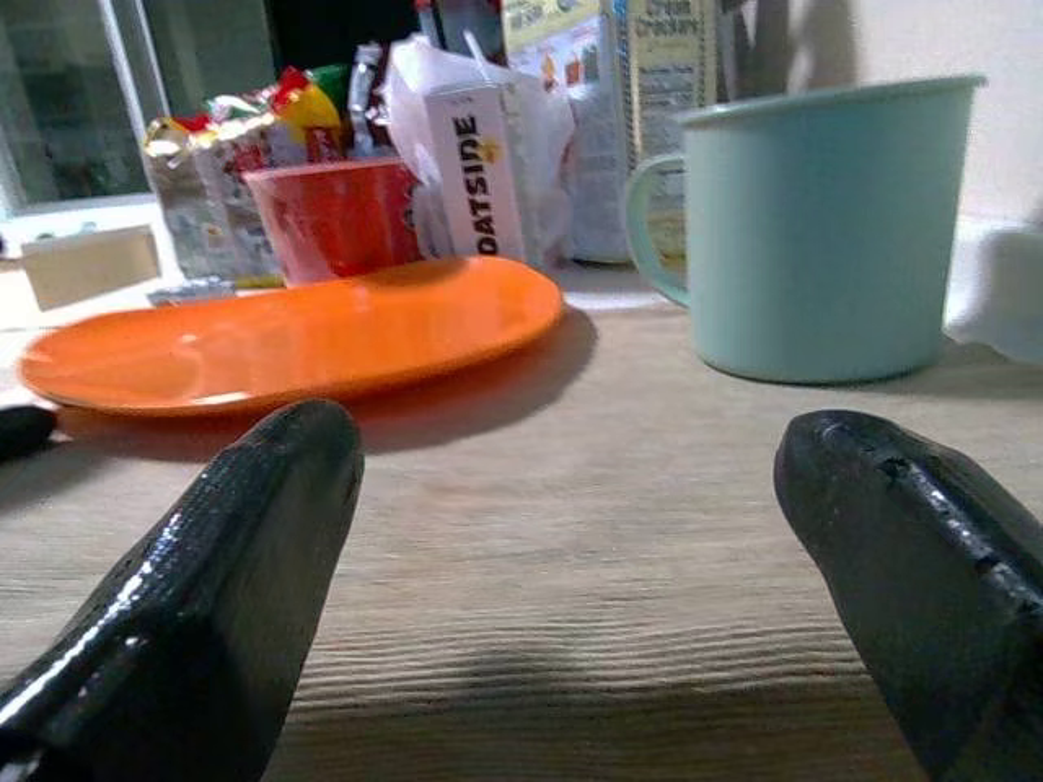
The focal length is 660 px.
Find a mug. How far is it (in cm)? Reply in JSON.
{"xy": [823, 191], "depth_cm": 17.5}
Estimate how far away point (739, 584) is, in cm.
11.2
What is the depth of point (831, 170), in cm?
17.3
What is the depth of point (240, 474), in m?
0.072
